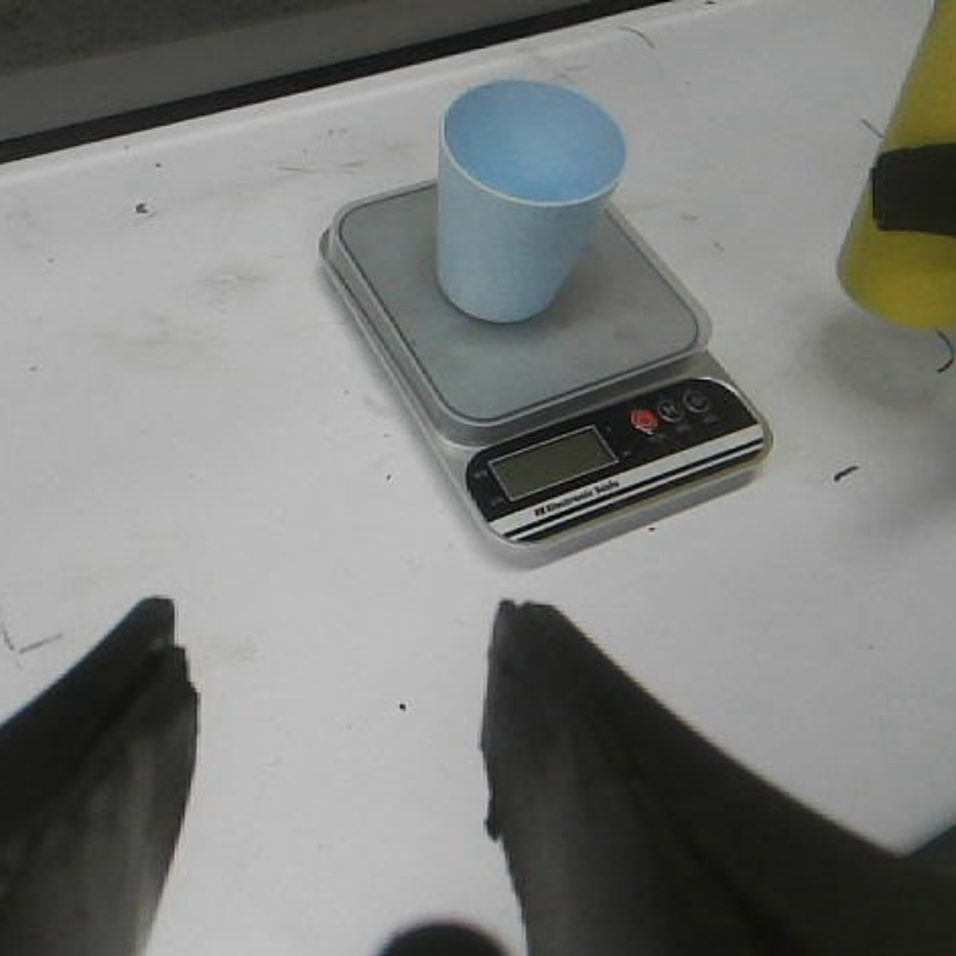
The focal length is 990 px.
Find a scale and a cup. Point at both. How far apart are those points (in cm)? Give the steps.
Scale: pixel (583, 421), depth ≈ 44.3 cm
Cup: pixel (534, 153), depth ≈ 43.2 cm
Offset in the image plane ≈ 11.8 cm
Depth offset = 44.3 - 43.2 = 1.1 cm
Distance = sqrt(offset in the image plane^2 + depth offset^2) = sqrt(11.8^2 + 1.1^2) = 11.9 cm
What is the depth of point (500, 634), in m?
0.128
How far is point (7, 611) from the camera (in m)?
0.398
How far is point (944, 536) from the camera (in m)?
0.448
